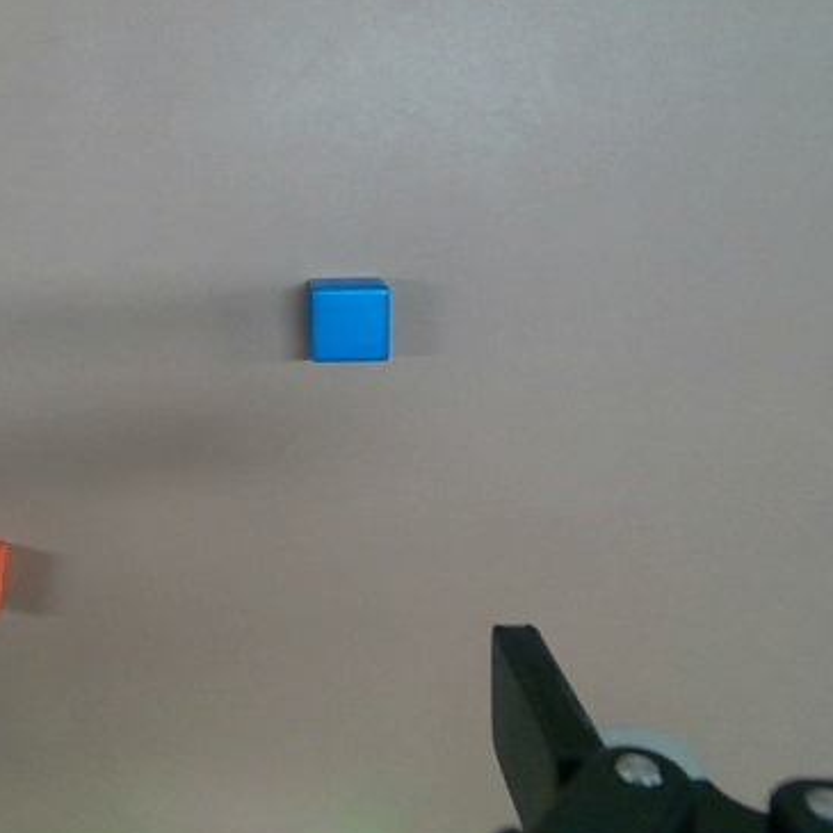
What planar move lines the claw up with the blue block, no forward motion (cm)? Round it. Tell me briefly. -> About 5 cm to the right and 1 cm up.
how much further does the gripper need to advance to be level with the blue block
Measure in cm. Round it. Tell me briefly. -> 41 cm or so.
